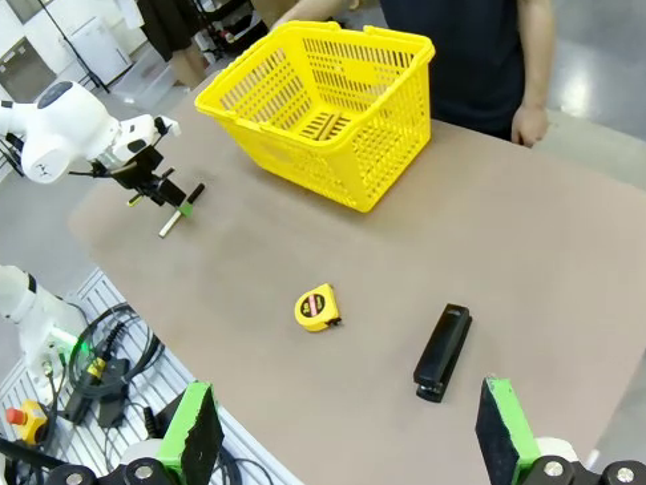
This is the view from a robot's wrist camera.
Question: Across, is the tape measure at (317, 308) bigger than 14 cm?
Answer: no

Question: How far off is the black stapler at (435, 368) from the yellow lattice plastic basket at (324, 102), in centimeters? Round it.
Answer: About 60 cm apart.

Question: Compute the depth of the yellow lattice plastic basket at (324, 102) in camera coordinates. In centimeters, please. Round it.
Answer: 94 cm or so.

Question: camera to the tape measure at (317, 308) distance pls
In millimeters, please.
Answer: Roughly 661 mm.

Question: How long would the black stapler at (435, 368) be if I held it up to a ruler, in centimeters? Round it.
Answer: close to 12 cm

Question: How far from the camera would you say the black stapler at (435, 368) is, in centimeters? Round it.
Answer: About 54 cm from the camera.

